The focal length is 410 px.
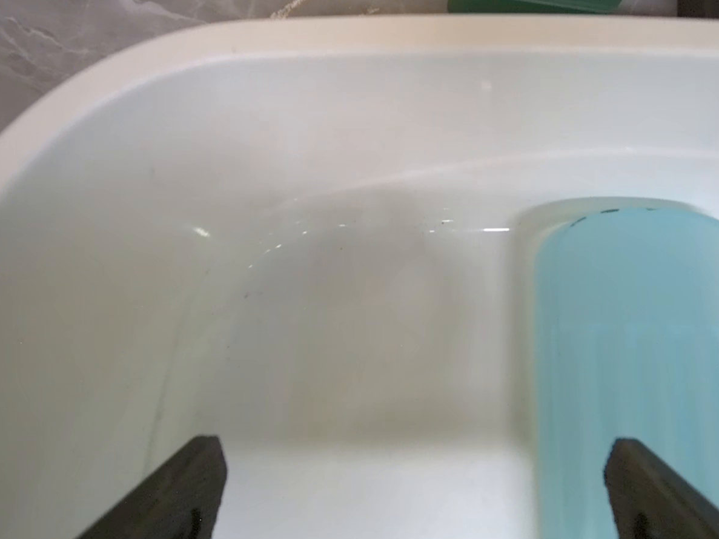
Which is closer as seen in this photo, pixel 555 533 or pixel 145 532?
pixel 145 532

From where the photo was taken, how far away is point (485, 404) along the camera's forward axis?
0.15 m

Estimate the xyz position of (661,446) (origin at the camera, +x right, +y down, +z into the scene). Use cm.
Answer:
(9.6, 5.2, 12.3)

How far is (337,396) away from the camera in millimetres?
151

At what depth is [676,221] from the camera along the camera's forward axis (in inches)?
5.06

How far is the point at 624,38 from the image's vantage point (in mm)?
75

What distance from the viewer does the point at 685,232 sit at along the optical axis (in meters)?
0.13

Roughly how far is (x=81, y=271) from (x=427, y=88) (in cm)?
8.9

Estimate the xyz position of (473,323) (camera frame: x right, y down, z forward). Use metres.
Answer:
(0.044, 0.018, 0.150)

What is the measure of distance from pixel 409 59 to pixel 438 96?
1.2cm

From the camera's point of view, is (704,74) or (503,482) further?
(503,482)

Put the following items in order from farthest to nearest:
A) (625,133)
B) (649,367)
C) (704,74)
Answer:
(649,367) > (625,133) > (704,74)

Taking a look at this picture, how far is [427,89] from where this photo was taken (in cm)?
8.7

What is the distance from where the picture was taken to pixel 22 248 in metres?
0.09

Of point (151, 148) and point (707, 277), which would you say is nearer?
point (151, 148)

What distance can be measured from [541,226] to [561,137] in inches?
1.93

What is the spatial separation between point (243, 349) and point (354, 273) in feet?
0.15

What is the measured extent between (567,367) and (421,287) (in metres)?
0.06

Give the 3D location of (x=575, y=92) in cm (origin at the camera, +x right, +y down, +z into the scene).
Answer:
(5.0, -3.8, 8.5)

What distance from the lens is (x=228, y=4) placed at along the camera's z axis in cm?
17.2

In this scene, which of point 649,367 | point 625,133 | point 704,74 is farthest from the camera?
point 649,367

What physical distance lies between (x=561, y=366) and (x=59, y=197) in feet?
0.47

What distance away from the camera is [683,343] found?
12.5 centimetres
